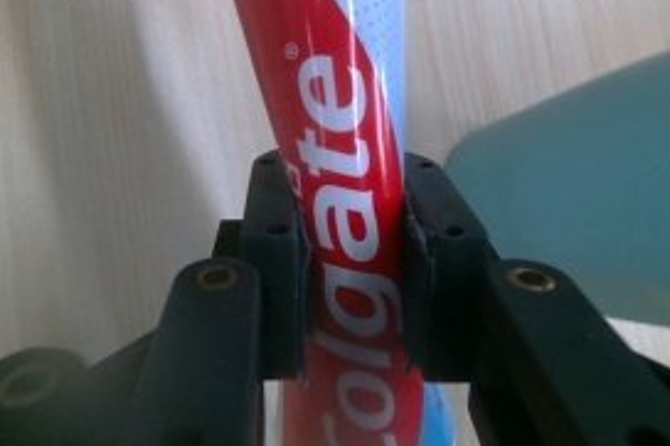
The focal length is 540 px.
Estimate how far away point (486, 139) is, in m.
0.203
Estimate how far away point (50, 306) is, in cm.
14.0
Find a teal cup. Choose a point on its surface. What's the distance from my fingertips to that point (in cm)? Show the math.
Where the fingertips would meet: at (337, 190), depth ≈ 11.2 cm
Teal cup: at (641, 183), depth ≈ 13.8 cm
Forward = object depth - fingertip depth = 13.8 - 11.2 = 2.6 cm
Right of the fingertips ≈ 8.1 cm
Down from the fingertips ≈ 0.0 cm
Distance = √(forward² + right² + down²) = √(2.6² + 8.1² + 0.0²) = 8.5 cm
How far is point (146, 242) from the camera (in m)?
0.155
